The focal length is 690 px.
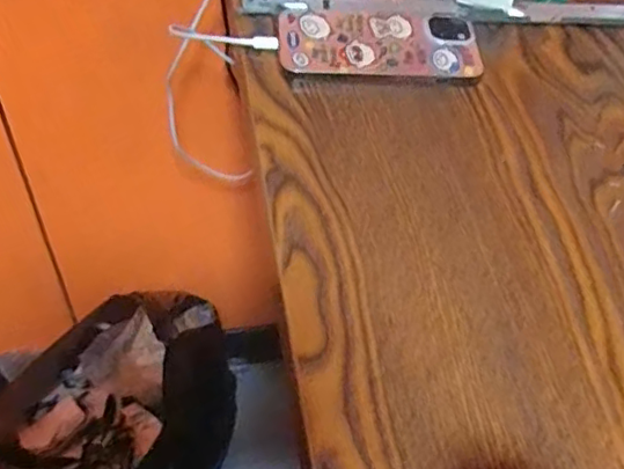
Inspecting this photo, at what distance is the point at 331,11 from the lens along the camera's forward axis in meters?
0.498

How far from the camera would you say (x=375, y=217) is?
15.96 inches

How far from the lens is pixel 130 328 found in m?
0.826

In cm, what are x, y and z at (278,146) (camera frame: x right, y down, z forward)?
(-2.1, -5.5, 43.3)

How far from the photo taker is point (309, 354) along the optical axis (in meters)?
0.348

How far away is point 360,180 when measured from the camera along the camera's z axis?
16.60 inches

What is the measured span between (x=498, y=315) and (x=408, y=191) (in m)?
0.093

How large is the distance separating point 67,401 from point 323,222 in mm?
590

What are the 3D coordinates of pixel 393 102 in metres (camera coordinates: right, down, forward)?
(0.054, -0.088, 0.462)

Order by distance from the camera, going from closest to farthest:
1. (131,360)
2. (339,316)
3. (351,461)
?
(351,461) → (339,316) → (131,360)

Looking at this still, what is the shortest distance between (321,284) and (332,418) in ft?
0.252

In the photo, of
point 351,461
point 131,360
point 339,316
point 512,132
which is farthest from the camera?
point 131,360

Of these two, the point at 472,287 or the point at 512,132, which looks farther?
the point at 512,132

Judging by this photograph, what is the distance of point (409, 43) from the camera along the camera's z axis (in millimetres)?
483

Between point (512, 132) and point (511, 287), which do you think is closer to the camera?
point (511, 287)

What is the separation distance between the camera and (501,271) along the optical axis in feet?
1.282

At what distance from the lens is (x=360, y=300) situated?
1.221 ft

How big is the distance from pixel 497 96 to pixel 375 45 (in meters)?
0.091

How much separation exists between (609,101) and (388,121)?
6.37 inches

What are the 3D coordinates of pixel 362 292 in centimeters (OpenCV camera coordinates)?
(2.8, 3.2, 37.5)

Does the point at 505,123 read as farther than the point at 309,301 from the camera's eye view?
Yes

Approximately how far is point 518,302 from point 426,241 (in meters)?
0.061

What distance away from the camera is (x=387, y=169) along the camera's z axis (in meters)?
0.426
